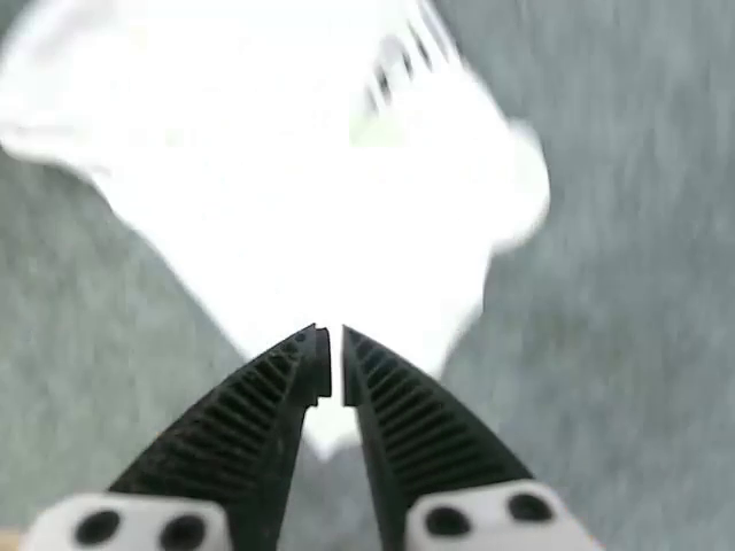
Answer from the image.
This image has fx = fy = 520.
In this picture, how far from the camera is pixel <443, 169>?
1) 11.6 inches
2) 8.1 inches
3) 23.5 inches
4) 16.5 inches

2

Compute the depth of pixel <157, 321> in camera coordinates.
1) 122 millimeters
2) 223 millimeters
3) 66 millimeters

2

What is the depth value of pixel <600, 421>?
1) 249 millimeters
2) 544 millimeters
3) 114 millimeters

1

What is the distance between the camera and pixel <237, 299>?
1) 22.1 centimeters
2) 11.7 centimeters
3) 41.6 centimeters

1

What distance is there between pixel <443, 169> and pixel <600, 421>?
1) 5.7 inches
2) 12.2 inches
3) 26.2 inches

1

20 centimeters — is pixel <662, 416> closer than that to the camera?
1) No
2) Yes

1

